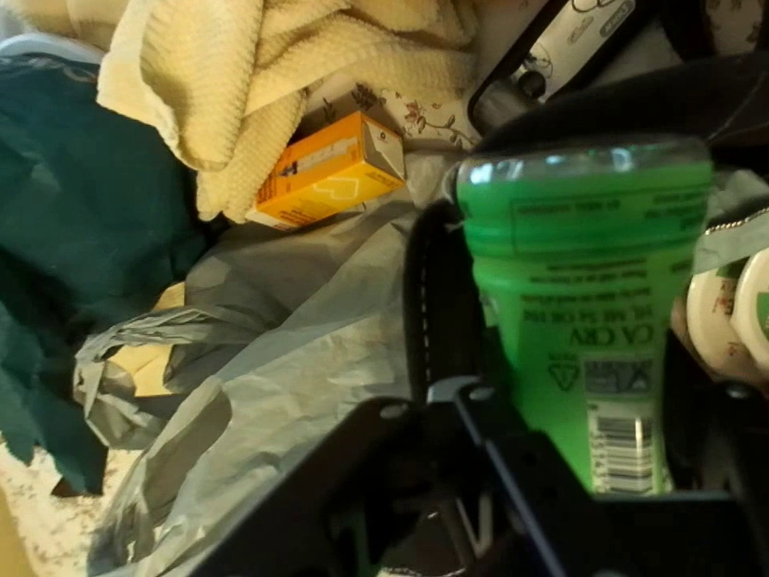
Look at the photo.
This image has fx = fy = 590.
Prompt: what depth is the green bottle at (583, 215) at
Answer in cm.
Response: The camera is separated from the green bottle at (583, 215) by 12.5 cm.

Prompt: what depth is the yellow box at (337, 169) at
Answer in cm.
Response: The camera is separated from the yellow box at (337, 169) by 41.7 cm.

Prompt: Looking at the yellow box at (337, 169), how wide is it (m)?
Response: The estimated width of the yellow box at (337, 169) is 0.060 m.

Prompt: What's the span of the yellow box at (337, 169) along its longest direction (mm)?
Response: The object referred to as the yellow box at (337, 169) is roughly 124 mm long.

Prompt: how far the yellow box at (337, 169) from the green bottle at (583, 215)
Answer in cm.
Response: The yellow box at (337, 169) and the green bottle at (583, 215) sit about 32.4 cm from each other.

